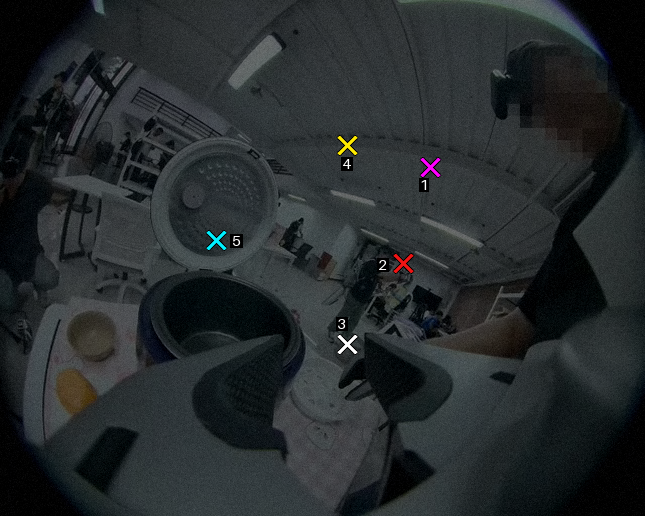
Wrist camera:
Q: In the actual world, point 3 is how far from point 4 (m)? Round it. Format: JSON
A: {"result_m": 2.9}
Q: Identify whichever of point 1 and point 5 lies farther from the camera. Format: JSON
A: {"result": "point 1"}
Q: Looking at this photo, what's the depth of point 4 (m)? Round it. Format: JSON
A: {"result_m": 2.0}
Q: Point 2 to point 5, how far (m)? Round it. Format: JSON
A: {"result_m": 5.4}
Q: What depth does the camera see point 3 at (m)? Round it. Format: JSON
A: {"result_m": 1.8}
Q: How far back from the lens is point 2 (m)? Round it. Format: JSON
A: {"result_m": 4.8}
